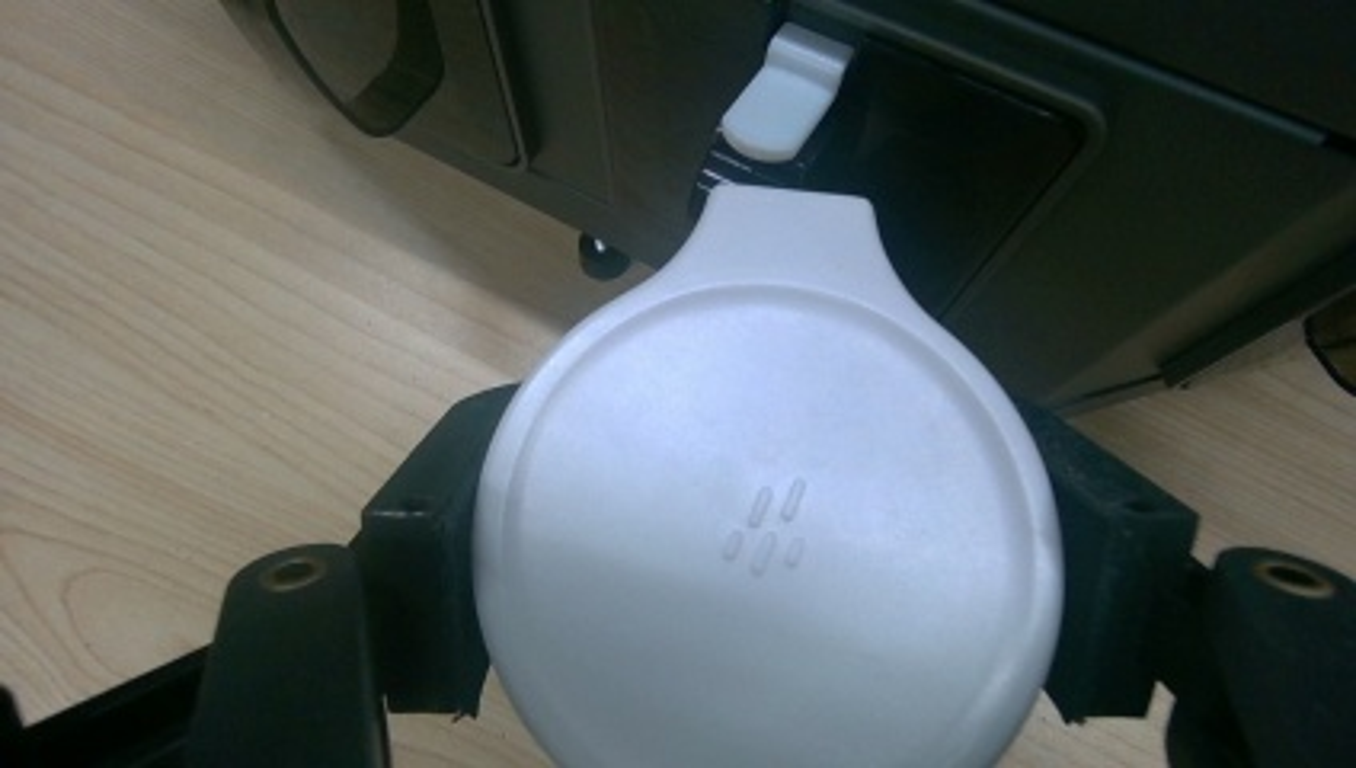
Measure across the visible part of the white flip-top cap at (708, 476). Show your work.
True span ≈ 6.0 cm
Opposite edges: (484, 476), (1044, 476)
Span in the image = 1044 − 484 = 560 px
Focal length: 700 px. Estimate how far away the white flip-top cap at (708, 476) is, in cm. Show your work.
Depth = focal length × true span / span in the image = 700 × 6.0 / 560 = 7.5 cm
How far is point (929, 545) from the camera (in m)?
0.072
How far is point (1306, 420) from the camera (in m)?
0.281
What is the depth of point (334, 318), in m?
0.301
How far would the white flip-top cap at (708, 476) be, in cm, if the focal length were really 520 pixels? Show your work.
Depth = focal length × true span / span in the image = 520 × 6.0 / 560 = 5.6 cm
